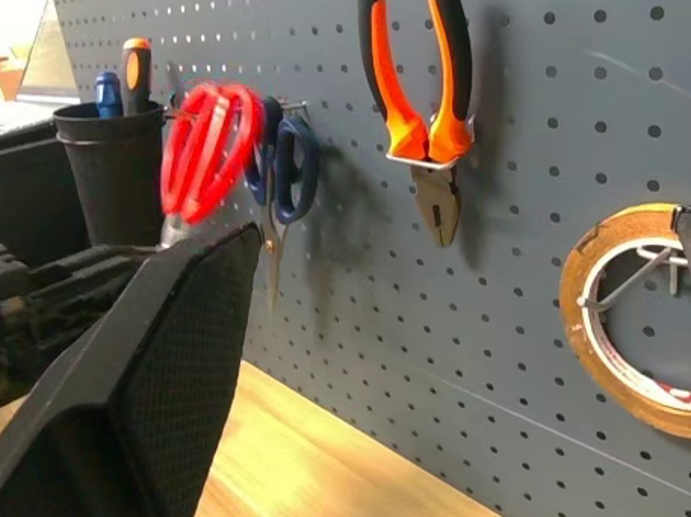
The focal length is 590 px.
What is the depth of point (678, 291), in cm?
25.4
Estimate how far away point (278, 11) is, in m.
0.397
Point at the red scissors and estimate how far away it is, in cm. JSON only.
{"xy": [198, 177], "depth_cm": 36.2}
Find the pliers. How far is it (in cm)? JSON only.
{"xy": [430, 151], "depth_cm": 28.0}
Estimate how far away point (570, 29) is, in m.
0.255
